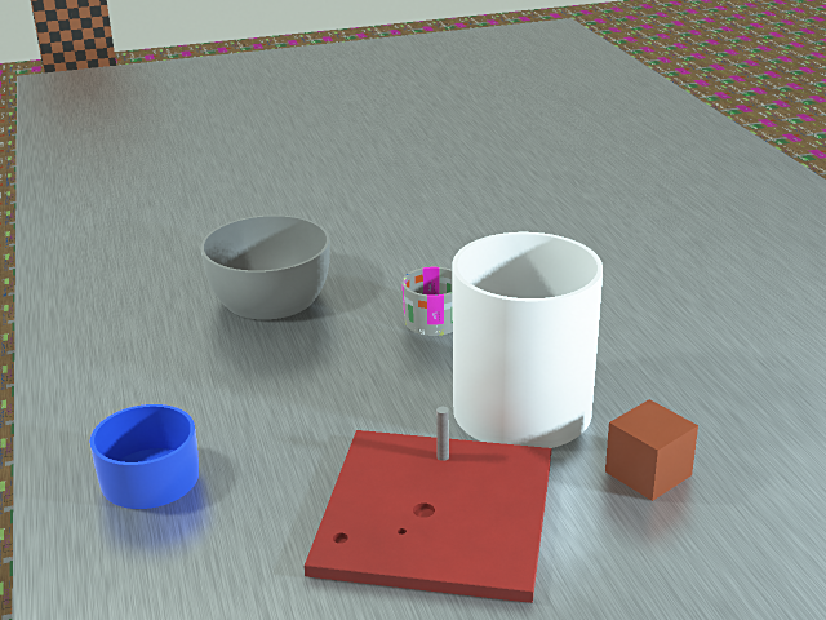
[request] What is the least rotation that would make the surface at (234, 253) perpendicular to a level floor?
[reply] 14 deg.
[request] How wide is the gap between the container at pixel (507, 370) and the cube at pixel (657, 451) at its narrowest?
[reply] 43 mm.
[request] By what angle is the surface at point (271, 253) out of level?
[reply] 70 deg.
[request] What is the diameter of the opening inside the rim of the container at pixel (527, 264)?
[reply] 105 mm.
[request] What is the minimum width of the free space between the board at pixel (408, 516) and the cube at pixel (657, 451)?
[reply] 41 mm.
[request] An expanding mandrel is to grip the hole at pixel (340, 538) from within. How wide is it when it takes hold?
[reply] 11 mm.
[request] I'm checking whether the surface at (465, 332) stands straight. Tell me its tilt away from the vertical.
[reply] 0 deg.
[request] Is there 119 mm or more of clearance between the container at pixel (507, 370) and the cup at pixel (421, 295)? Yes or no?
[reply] No.
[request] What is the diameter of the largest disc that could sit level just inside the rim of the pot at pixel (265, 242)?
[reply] 115 mm.
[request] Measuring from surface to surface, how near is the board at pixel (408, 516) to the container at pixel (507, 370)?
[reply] 6 mm.
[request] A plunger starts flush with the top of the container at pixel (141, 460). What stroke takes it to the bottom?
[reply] 39 mm.
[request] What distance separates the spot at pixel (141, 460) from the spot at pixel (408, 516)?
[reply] 219 mm.
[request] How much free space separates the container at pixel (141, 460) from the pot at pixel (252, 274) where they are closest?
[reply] 187 mm.
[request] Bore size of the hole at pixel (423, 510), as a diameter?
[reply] 16 mm.
